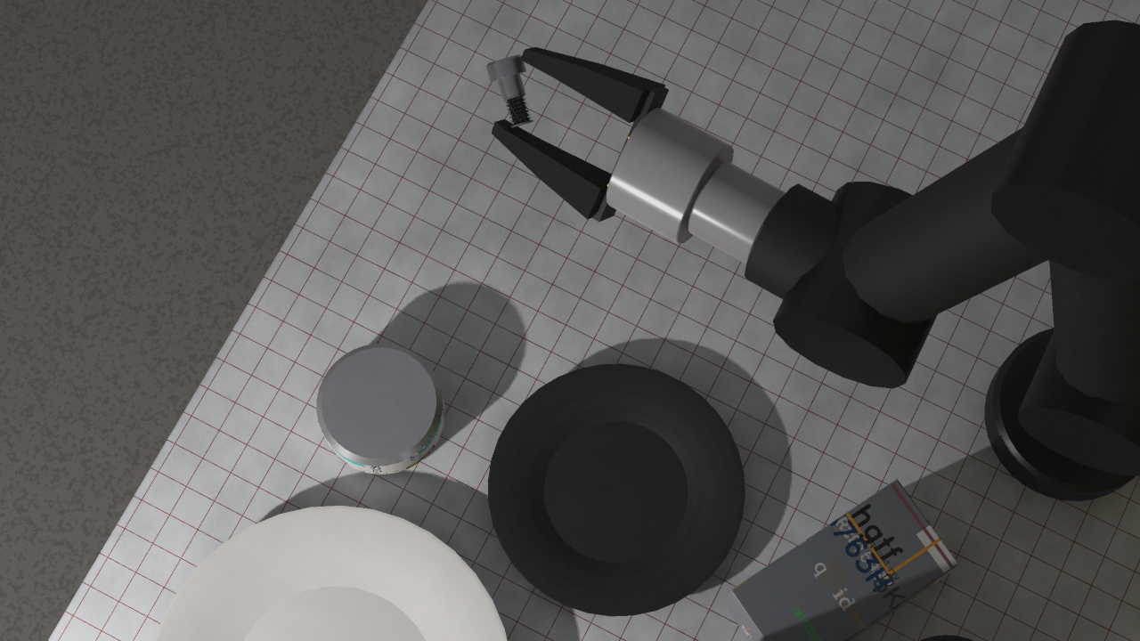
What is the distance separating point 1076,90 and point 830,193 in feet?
1.465

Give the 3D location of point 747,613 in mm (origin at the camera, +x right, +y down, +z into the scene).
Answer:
(113, 187, 1227)

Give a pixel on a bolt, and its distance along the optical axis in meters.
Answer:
(511,86), 1.248 meters

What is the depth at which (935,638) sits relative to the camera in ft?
3.572

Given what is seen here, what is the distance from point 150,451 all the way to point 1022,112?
3.420 ft

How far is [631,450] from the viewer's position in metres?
1.312

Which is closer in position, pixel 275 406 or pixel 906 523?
pixel 906 523

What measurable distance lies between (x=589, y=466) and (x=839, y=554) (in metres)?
0.182

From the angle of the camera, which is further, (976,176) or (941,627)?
(941,627)

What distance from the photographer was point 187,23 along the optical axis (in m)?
2.175

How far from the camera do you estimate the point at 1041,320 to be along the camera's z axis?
134.4 cm

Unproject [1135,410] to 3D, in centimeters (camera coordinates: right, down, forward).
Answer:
(34.3, 5.5, 116.5)

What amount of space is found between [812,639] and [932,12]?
0.483 meters

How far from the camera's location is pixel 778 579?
1233 millimetres

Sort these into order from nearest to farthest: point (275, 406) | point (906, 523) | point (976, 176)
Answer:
point (976, 176) → point (906, 523) → point (275, 406)

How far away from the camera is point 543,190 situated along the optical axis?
1371 mm

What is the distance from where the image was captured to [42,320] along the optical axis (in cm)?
207.2

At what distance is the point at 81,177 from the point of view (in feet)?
6.956

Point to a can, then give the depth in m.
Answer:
[380,409], 1.288 m
